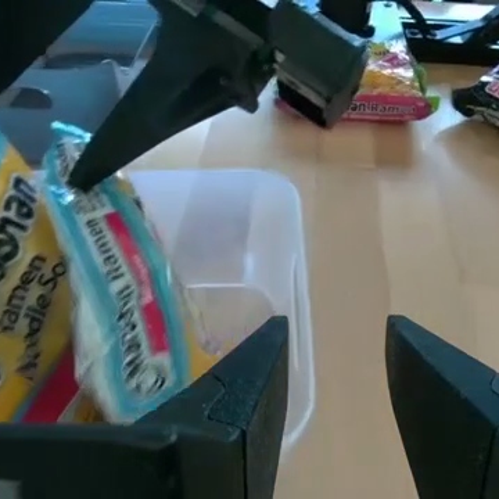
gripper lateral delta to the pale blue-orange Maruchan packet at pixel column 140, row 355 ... Left: 0.06 meters.
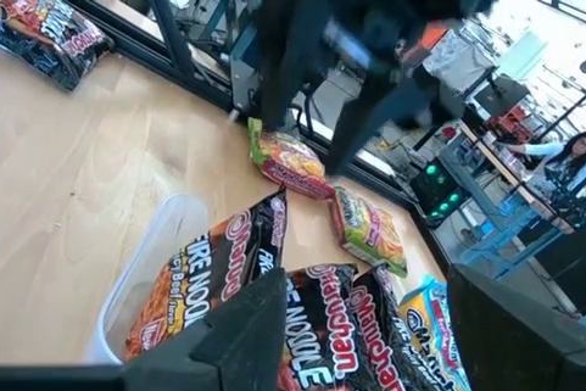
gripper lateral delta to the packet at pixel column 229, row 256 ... Left: 0.07 meters.
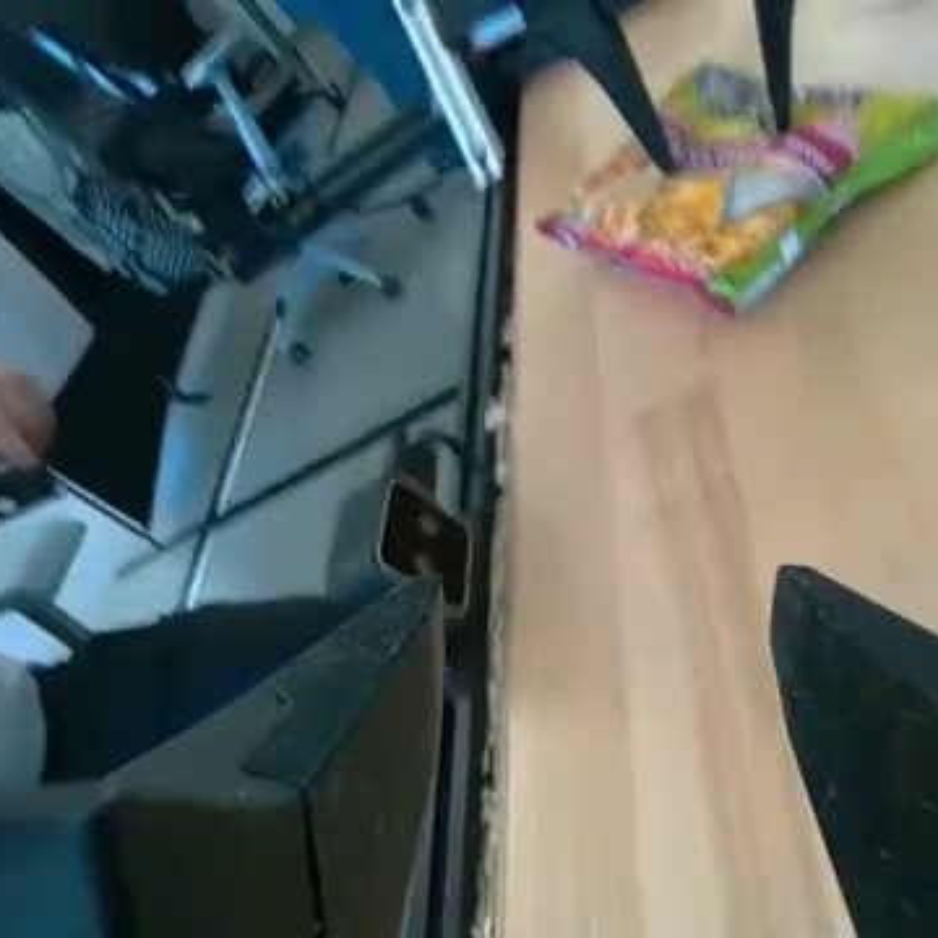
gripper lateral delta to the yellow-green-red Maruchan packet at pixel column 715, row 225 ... Right: 0.06 meters.
